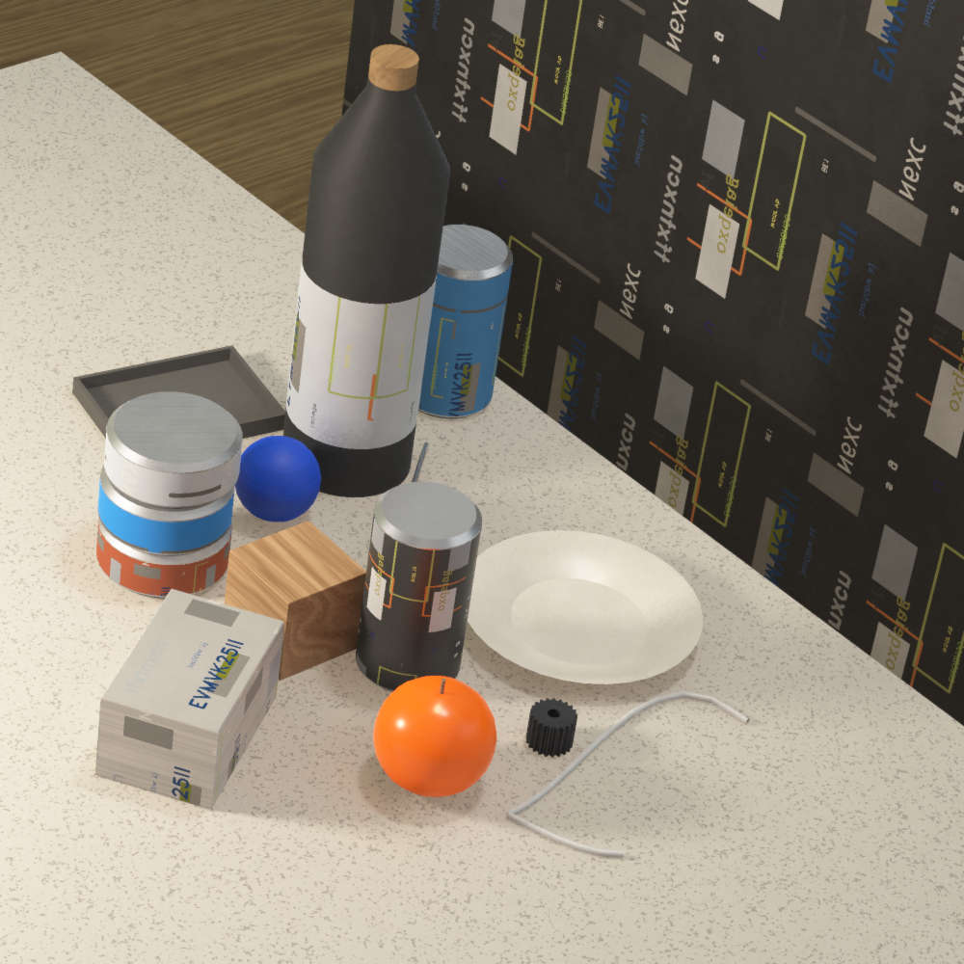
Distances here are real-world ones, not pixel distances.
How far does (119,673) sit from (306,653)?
15.1 cm

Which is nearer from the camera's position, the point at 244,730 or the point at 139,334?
the point at 244,730

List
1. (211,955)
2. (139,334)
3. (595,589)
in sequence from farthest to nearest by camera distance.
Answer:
(139,334) > (595,589) > (211,955)

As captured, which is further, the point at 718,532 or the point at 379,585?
the point at 718,532

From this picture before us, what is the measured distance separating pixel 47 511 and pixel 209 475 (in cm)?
15.9

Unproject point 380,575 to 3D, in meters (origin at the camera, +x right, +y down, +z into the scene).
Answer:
(-0.062, 0.056, 2.083)

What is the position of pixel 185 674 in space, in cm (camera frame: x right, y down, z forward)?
(-17.5, 11.3, 202.4)

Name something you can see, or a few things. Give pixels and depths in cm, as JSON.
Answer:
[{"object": "plate", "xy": [583, 607], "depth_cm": 221.5}, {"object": "cube", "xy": [300, 593], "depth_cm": 209.8}]

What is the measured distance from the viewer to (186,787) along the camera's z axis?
6.617ft

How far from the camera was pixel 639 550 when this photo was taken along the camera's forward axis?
7.381 feet

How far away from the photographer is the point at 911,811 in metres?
2.10

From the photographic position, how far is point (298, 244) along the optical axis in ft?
8.30

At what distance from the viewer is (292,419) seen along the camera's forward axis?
2.28m

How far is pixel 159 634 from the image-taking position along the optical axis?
6.728 ft

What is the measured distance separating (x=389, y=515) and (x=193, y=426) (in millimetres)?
157

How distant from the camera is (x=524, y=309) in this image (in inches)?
113.94

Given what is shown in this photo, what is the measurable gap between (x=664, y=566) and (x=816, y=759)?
0.18 meters

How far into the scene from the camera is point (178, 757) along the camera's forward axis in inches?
78.96
